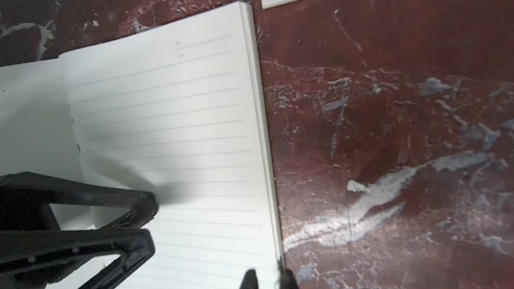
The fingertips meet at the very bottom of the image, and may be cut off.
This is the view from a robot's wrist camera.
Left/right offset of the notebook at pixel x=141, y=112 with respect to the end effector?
Left: 8 cm.
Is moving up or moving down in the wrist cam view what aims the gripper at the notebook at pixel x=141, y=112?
Up.
